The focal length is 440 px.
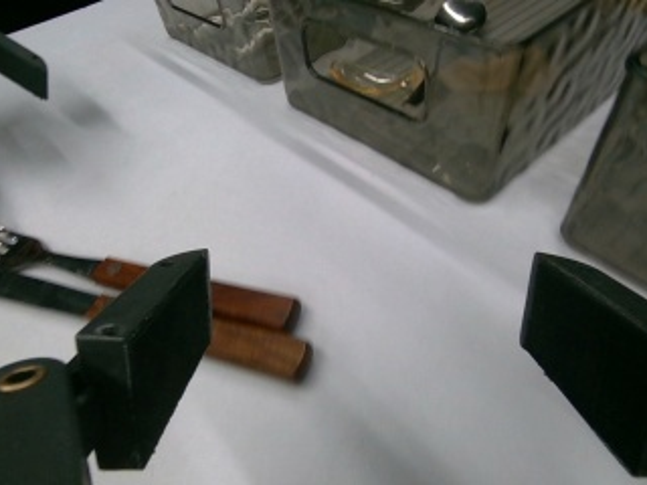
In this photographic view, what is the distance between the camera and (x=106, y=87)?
335mm

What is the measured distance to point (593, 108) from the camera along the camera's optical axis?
0.23 metres

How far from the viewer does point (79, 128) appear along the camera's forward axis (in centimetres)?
29.9

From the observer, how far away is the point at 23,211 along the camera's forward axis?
0.25m

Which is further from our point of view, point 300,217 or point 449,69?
point 300,217

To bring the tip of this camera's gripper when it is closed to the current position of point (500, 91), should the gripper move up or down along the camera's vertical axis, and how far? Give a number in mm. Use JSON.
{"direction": "up", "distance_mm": 63}

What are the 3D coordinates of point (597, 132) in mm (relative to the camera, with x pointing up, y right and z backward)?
(58, 143, -228)

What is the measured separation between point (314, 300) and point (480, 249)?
7.4 centimetres

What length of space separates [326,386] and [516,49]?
0.441 ft

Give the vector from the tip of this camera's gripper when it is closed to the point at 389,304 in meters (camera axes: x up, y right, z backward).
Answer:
(-0.018, 0.017, -0.062)

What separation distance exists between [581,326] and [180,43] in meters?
0.38

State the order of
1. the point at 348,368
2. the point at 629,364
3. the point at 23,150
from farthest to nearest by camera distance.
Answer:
the point at 23,150, the point at 348,368, the point at 629,364

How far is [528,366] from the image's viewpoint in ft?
0.50

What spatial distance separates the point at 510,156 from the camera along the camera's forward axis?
7.61 inches

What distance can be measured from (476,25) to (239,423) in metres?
0.30

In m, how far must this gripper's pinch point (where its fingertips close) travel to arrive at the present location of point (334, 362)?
0.06

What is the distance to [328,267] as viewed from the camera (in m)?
0.19

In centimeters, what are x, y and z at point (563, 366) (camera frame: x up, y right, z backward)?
(-2.4, 4.7, -8.5)

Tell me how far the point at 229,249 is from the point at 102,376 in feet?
0.47

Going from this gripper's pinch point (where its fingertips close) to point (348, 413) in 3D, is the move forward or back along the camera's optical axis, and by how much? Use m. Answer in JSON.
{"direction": "forward", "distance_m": 0.036}

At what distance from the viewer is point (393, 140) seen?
0.22 m

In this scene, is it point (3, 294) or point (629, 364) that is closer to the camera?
point (629, 364)

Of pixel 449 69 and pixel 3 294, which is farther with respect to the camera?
pixel 3 294

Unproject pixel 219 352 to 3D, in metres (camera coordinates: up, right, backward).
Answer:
(-0.040, -0.038, -0.160)

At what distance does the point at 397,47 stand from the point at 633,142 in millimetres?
95

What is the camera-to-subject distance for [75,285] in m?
0.20

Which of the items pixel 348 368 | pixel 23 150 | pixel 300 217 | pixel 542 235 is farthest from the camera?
pixel 23 150
